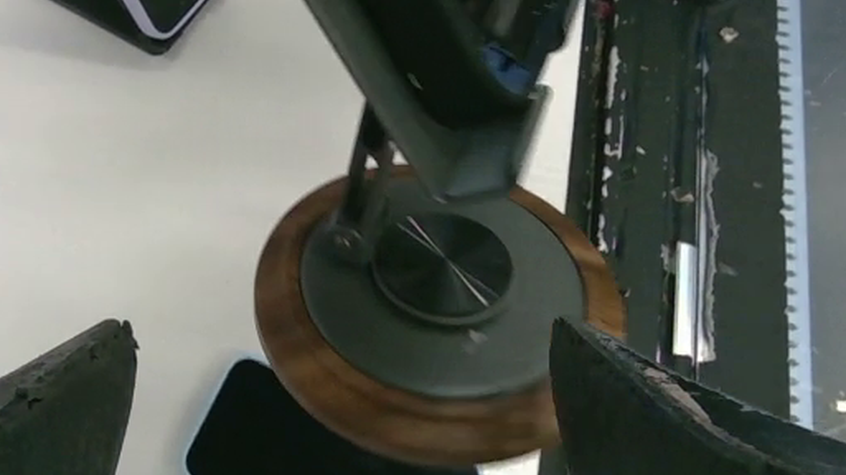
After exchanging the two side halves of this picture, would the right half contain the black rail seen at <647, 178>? no
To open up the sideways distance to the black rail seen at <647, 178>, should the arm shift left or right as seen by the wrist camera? left
